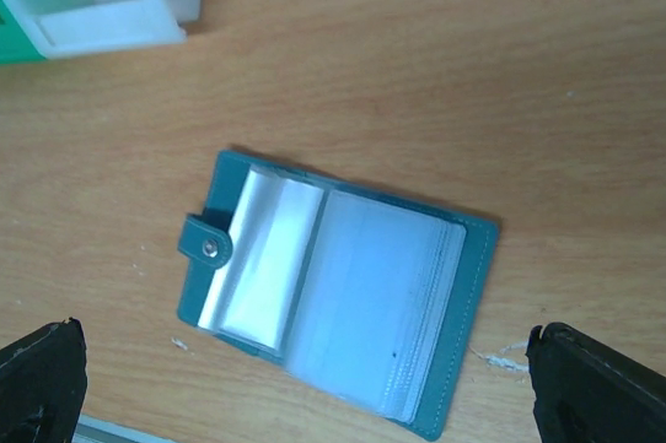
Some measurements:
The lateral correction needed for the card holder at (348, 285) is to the right.
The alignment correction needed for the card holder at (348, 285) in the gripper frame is 2.1 cm right and 7.8 cm down.
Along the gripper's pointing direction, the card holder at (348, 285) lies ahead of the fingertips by 11.9 cm.
